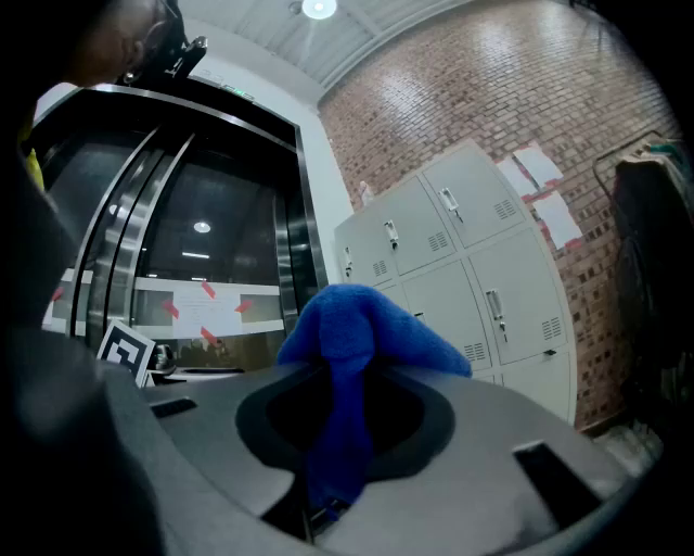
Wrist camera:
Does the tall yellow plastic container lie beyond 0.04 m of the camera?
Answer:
This image doesn't seem to have a tall yellow plastic container in it.
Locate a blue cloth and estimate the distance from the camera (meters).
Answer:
(357, 325), 0.09 m
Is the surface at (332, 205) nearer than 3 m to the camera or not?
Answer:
yes
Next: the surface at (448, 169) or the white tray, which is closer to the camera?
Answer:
I can't tell, because I don't see any white tray.
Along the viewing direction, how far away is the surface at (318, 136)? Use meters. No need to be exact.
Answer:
1.71 m, roughly.
